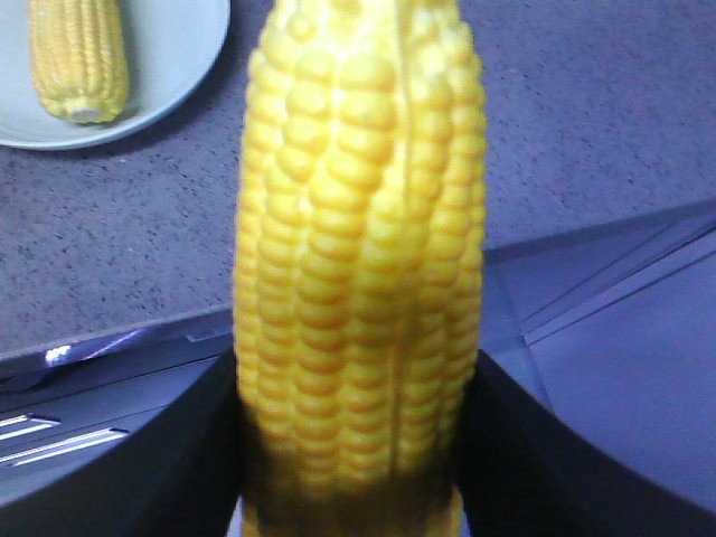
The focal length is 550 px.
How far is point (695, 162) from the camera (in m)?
0.359
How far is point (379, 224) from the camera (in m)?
0.083
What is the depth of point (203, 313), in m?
0.300
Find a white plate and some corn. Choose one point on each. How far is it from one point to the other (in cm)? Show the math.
White plate: pixel (172, 38), depth ≈ 34.3 cm
Corn: pixel (361, 217), depth ≈ 8.3 cm
Offset across the image ≈ 17.2 cm
Depth offset = 34.3 − 8.3 = 26.0 cm
Straight-line distance = √(offset across the image² + depth offset²) = √(17.2² + 26.0²) = 31.2 cm
